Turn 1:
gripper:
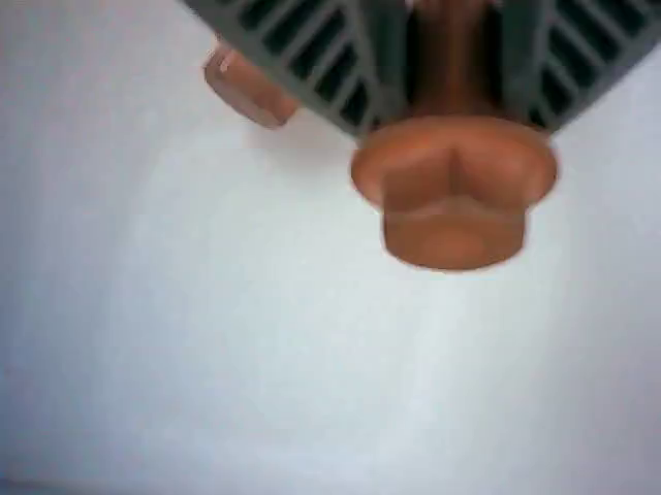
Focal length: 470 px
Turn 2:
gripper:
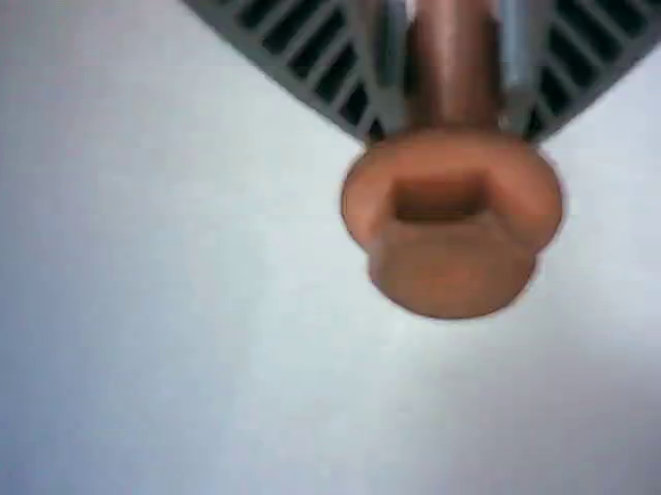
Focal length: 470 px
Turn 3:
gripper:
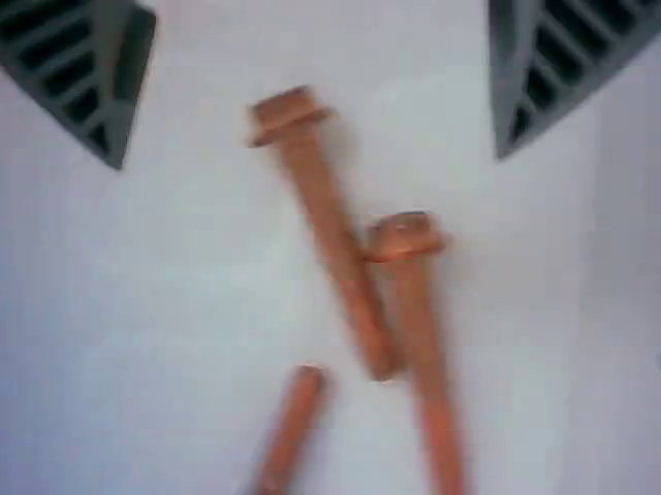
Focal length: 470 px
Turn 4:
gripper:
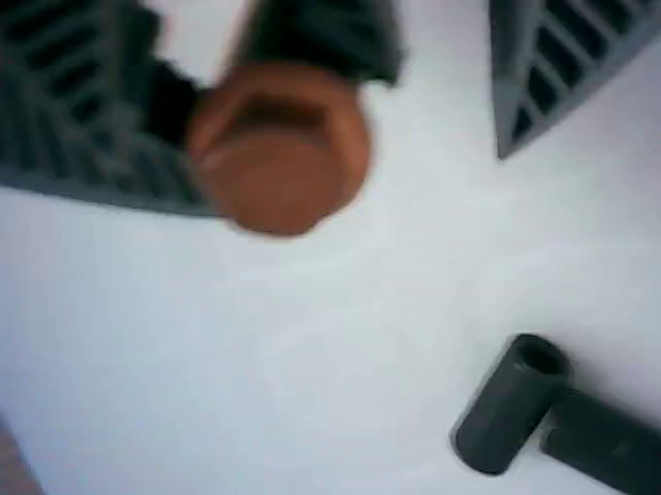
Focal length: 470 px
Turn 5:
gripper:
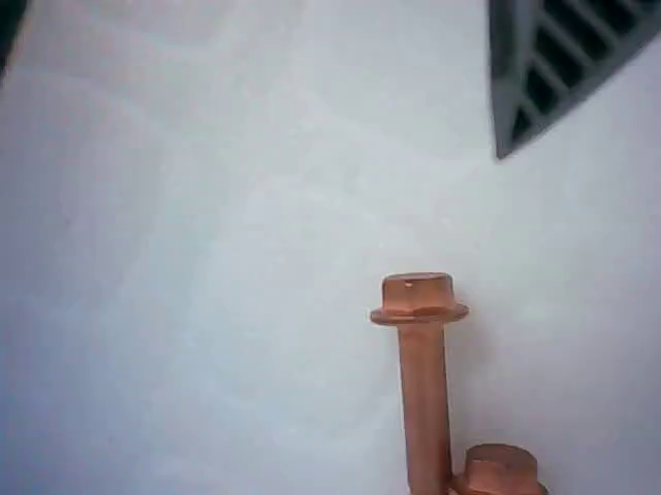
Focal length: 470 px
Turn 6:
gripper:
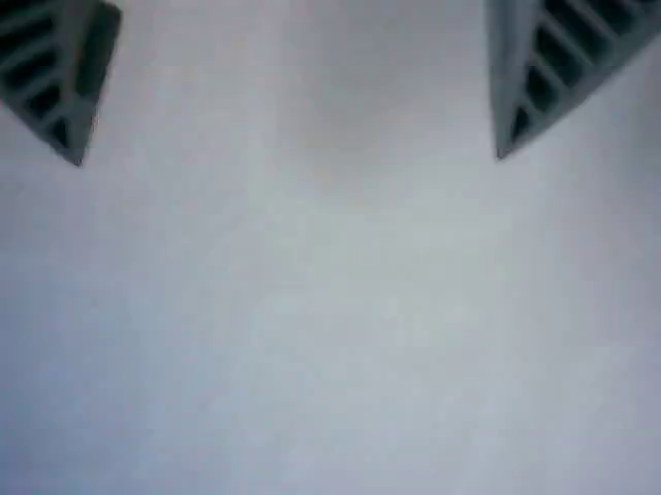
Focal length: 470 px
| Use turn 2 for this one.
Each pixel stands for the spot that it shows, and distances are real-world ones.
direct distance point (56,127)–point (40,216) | 3.5 cm |
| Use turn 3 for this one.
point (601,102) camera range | 25.0 cm |
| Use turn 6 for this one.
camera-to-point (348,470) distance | 15.4 cm |
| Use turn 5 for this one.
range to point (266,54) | 14.8 cm |
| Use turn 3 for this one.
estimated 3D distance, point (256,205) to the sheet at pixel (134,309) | 8.3 cm |
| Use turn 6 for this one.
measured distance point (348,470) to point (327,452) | 0.9 cm |
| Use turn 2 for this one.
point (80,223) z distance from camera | 15.6 cm |
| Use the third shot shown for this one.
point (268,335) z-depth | 24.1 cm |
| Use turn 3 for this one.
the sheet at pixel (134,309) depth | 24.5 cm |
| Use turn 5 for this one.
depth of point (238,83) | 14.9 cm |
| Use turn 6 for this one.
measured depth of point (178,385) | 16.4 cm |
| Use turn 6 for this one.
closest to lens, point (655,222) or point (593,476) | point (593,476) |
